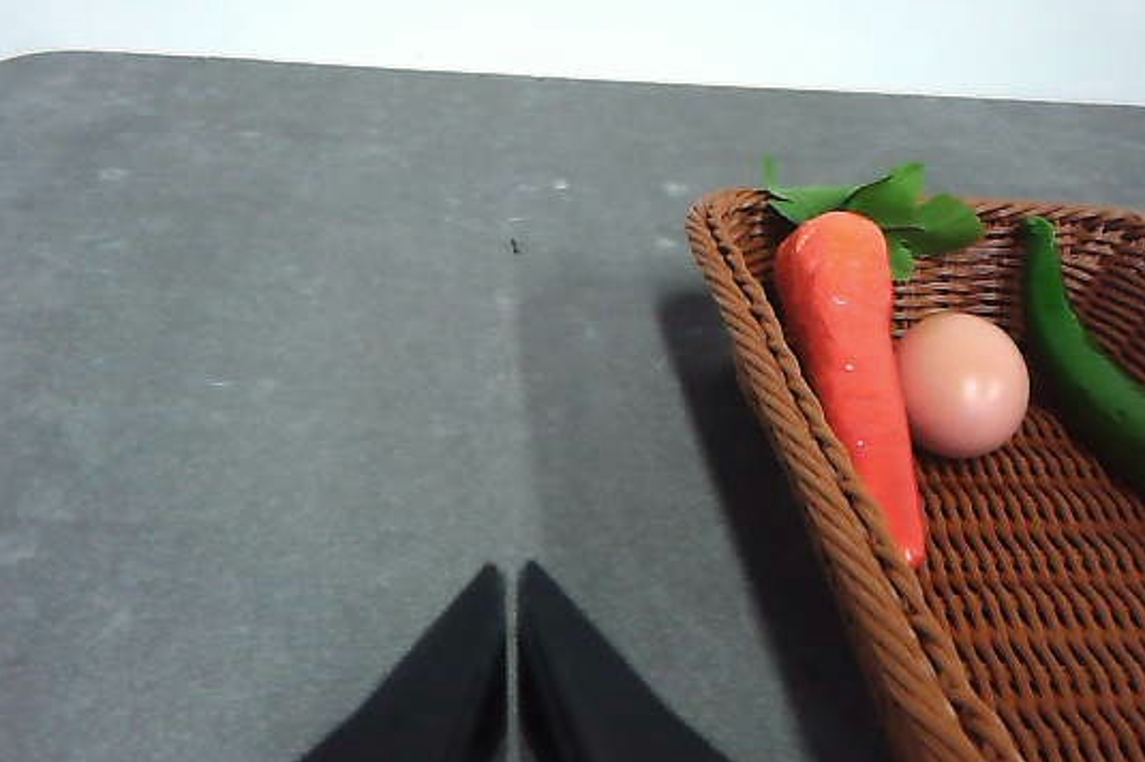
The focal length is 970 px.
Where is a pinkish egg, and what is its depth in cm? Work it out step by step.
Pixel: (964, 375)
Edge pixels: (903, 395), (1025, 371)
Size in pixels = √((1025 − 903)² + (395 − 371)²) = 124 px
Real size ≈ 4.1 cm
Distance = focal length × real size / size in pixels = 970 × 4.1 / 124 = 32.1 cm
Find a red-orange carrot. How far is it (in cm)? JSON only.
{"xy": [831, 264], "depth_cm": 33.6}
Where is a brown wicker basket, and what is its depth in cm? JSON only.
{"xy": [1021, 656], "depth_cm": 26.2}
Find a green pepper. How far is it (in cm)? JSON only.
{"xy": [1122, 420], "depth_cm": 32.3}
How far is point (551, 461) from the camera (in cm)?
33.8
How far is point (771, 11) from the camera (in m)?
0.694
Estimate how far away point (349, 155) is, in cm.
56.3
